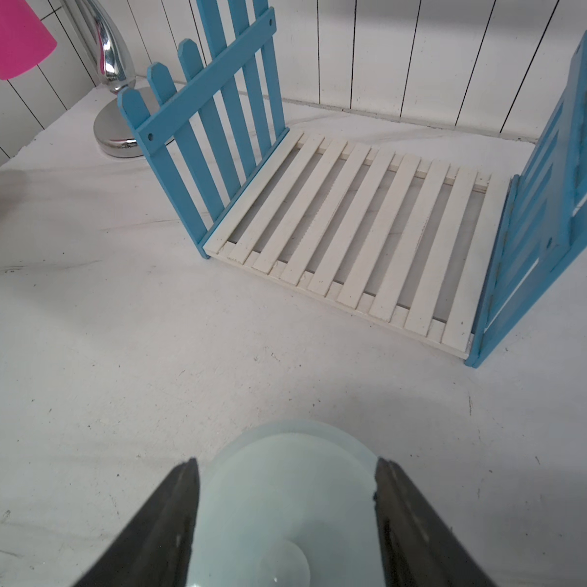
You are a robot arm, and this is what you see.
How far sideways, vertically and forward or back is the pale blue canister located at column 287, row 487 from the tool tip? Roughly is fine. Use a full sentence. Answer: The gripper-frame move from the fingertips to the pale blue canister located at column 287, row 487 is 0cm left, 5cm down and 3cm forward.
